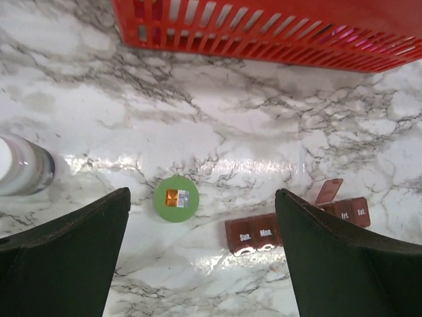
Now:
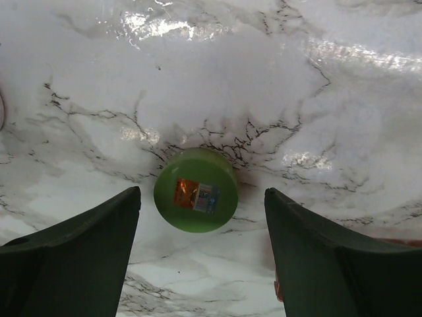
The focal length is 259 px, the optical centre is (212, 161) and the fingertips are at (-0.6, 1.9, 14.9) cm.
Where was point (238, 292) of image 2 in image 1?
[210, 274]
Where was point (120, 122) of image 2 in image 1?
[128, 169]
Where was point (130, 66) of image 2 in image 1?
[134, 141]
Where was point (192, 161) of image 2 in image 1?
[172, 180]
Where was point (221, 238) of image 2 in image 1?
[192, 232]
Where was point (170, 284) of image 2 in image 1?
[164, 282]
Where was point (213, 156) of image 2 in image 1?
[182, 177]
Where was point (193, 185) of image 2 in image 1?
[175, 192]
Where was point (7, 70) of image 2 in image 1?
[61, 149]
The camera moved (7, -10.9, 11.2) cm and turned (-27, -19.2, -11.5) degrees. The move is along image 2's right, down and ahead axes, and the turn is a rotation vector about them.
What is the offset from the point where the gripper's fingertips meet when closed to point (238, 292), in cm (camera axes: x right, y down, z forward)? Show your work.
In image 1: (210, 274)
Lens distortion: small
With the camera's turn undone = (210, 274) rotated by (27, 19.2, 11.5) degrees = (287, 153)
Shift in y = 153 − 292 = -139 px
Pixels from centre = 153 − 161 = -8 px
Depth = (focal length × move down − pixels from centre × move ahead) / shift = (259 × (-10.9) − (-8) × 11.2) / (-139) = (-2823.1 − (-89.6)) / (-139) = -2733.5 / (-139) = 19.7 cm
Right of the camera = (x − centre x) × depth / focal length = (238 − 212) × 19.7 / 259 = 2.0 cm
Down from the camera = (y − centre y) × depth / focal length = (292 − 161) × 19.7 / 259 = 10.0 cm
From the fingertips = (right, down, depth) − fingertips = (2.0, 10.0, 19.7) − (-0.6, 1.9, 14.9) = (2.6, 8.1, 4.8) cm
Between the fingers? no
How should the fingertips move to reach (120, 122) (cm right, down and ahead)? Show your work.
In image 1: (128, 169)
Lens distortion: small
With the camera's turn undone = (128, 169) rotated by (27, 19.2, 11.5) degrees = (228, 32)
Shift in x = 228 − 120 = 108 px
Pixels from centre = 228 − 212 = 16 px
Depth = (focal length × move right − pixels from centre × move ahead) / shift = (259 × 7 − 16 × 11.2) / 108 = (1813 − 179.2) / 108 = 1633.8 / 108 = 15.1 cm
Right of the camera = (x − centre x) × depth / focal length = (120 − 212) × 15.1 / 259 = -5.4 cm
Down from the camera = (y − centre y) × depth / focal length = (122 − 161) × 15.1 / 259 = -2.3 cm
From the fingertips = (right, down, depth) − fingertips = (-5.4, -2.3, 15.1) − (-0.6, 1.9, 14.9) = (-4.8, -4.2, 0.2) cm
Between the fingers? no
